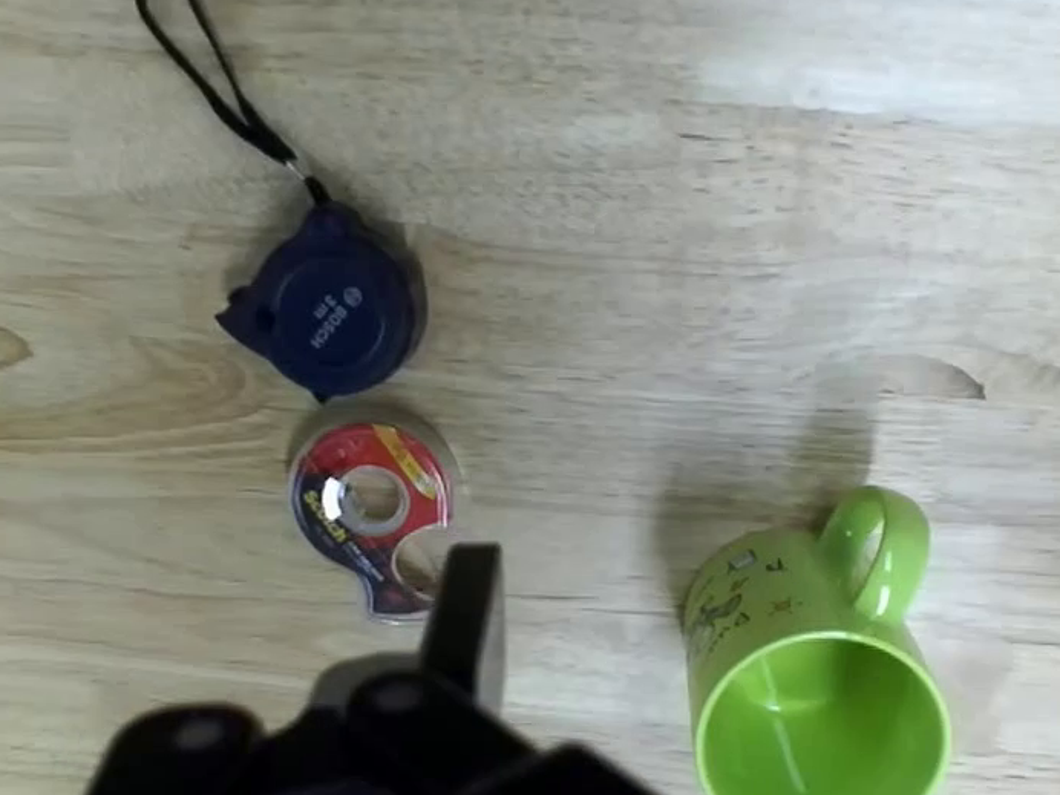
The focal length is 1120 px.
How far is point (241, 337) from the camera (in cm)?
40.6
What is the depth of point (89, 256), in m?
0.43
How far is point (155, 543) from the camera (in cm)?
46.3
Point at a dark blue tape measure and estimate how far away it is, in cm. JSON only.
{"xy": [325, 314], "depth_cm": 39.8}
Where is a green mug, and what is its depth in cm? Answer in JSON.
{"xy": [815, 697], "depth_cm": 46.6}
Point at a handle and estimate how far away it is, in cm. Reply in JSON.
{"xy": [870, 510], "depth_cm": 39.6}
